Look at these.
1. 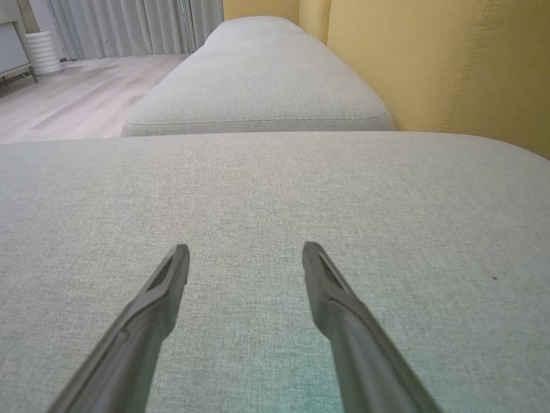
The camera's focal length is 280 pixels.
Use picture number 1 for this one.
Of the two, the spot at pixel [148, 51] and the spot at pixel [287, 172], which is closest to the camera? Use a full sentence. Out of the spot at pixel [148, 51] and the spot at pixel [287, 172], closest to the camera is the spot at pixel [287, 172].
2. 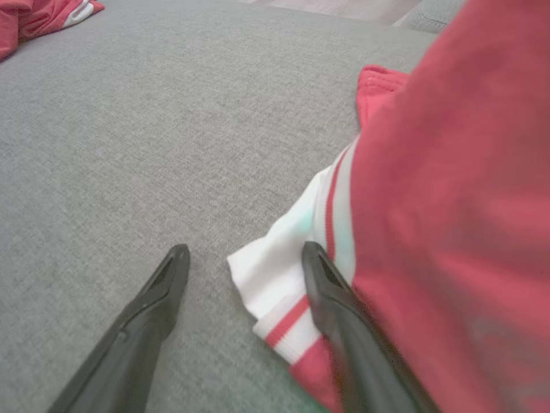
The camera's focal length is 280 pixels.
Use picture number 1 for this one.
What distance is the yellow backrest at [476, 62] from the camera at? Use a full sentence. The z-distance from the camera to the yellow backrest at [476, 62] is 46.7 cm.
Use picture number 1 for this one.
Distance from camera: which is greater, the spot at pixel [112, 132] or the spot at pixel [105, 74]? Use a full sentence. As for the spot at pixel [112, 132] and the spot at pixel [105, 74], the farther away is the spot at pixel [105, 74].
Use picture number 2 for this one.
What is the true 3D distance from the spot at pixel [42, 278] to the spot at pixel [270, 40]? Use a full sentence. The segment joining the spot at pixel [42, 278] and the spot at pixel [270, 40] has a length of 21.1 cm.
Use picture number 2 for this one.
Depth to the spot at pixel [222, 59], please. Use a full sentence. The camera is separated from the spot at pixel [222, 59] by 19.7 cm.
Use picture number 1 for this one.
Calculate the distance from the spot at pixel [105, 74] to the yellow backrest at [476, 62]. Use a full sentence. Going straight from the spot at pixel [105, 74] to the yellow backrest at [476, 62] covers 293.4 cm.
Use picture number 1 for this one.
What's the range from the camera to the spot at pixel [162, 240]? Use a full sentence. The picture puts the spot at pixel [162, 240] at a depth of 18.9 cm.
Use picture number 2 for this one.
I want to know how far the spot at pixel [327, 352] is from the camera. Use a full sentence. Seen from the camera, the spot at pixel [327, 352] lies at a depth of 7.7 cm.
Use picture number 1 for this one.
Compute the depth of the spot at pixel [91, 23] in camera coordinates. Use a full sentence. The range from the camera to the spot at pixel [91, 23] is 304.7 cm.
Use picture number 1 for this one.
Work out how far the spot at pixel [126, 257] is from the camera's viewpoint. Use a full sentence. The spot at pixel [126, 257] appears at a camera distance of 17.5 cm.
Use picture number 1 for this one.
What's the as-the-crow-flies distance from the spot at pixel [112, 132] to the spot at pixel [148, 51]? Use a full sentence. The real-world distance between the spot at pixel [112, 132] and the spot at pixel [148, 51] is approximately 242.6 cm.
